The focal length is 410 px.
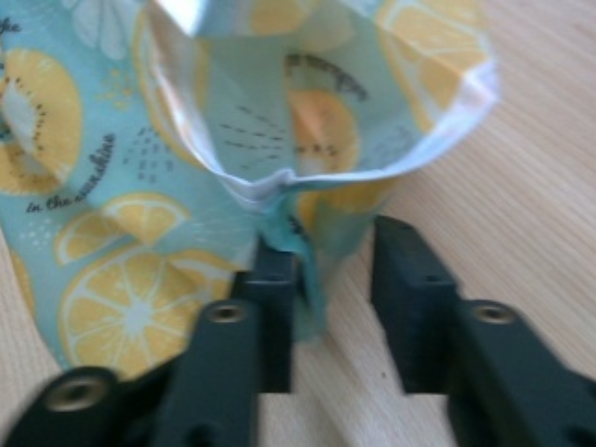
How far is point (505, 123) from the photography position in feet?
0.665

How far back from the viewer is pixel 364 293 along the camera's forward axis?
14.7 cm

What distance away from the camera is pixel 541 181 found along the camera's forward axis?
0.596 ft

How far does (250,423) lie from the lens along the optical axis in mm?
47

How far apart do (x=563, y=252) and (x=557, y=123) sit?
0.081m

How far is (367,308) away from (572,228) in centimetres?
9.7

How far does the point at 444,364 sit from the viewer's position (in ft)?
0.253

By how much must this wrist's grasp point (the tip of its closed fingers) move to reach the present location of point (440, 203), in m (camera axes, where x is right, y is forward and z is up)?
(0.051, 0.059, 0.015)

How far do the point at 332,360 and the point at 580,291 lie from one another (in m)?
0.099

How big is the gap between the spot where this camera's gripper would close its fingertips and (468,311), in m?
0.048

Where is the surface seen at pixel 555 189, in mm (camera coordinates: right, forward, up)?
(115, 180, 15)

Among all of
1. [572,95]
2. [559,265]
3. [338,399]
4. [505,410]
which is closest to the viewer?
[505,410]

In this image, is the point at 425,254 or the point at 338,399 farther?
the point at 338,399

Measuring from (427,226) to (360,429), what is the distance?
0.270 ft

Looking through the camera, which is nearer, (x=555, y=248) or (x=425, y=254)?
(x=425, y=254)

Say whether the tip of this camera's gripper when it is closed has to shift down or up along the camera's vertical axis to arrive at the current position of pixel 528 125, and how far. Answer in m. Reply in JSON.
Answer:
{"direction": "up", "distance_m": 0.056}

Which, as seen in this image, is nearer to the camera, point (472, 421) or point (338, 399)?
point (472, 421)

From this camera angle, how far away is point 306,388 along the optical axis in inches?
5.01

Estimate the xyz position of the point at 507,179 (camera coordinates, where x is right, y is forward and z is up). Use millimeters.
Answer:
(94, 181, 20)

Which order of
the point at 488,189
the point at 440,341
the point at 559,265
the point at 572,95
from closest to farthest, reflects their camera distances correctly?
1. the point at 440,341
2. the point at 559,265
3. the point at 488,189
4. the point at 572,95

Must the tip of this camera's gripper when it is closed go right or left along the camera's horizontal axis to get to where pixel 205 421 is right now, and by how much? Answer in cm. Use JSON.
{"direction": "left", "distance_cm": 2.0}

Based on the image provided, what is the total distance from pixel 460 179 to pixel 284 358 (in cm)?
13.6

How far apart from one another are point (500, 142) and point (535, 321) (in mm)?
91

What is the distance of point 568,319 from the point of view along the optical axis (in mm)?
144

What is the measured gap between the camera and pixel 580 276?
154 mm

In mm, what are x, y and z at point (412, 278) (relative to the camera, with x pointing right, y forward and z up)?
(21, 76, -10)

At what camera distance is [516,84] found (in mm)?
222
